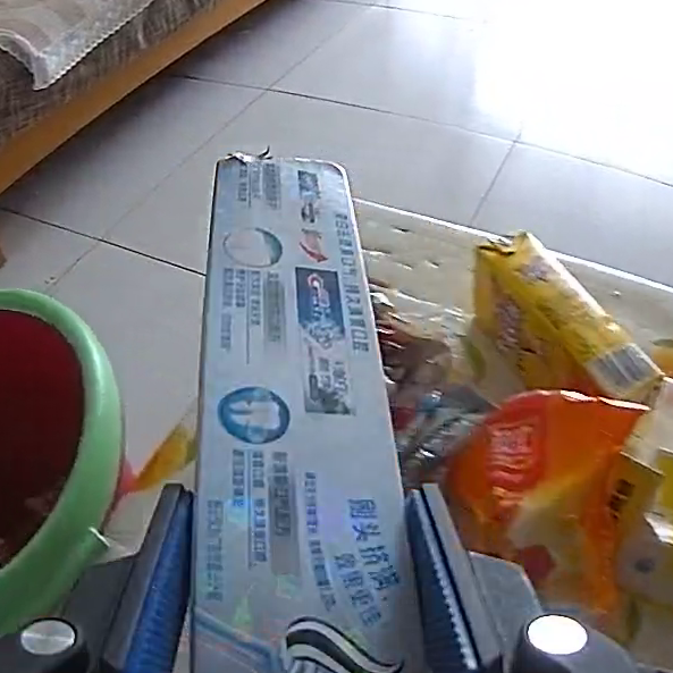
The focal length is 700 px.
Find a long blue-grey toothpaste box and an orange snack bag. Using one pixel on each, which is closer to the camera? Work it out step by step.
Long blue-grey toothpaste box: pixel (309, 654), depth ≈ 9.3 cm
Orange snack bag: pixel (530, 485), depth ≈ 28.0 cm
Comparison: 9.3 < 28.0
Closer: long blue-grey toothpaste box
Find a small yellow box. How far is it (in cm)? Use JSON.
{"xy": [536, 310], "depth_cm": 35.4}
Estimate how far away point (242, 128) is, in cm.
145.6
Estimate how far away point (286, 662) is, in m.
0.092
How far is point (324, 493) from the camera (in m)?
0.113
